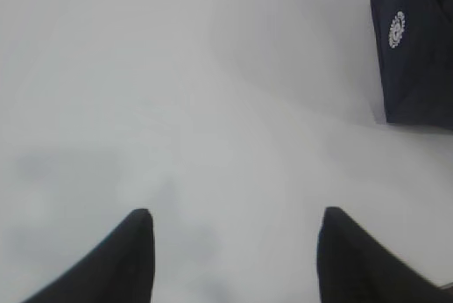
Where do I need to move, side to side and up and down, to be pointing at the lunch bag near (450, 33), in centimetres?
Right by 17.2 centimeters and up by 1.6 centimeters
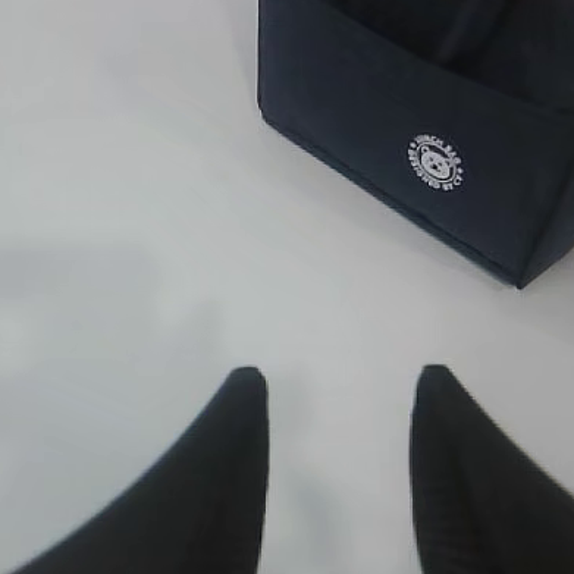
Where do I need to move, side to side and up and down, to be pointing at the bag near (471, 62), in centimetres?
Right by 6.2 centimeters and up by 2.5 centimeters
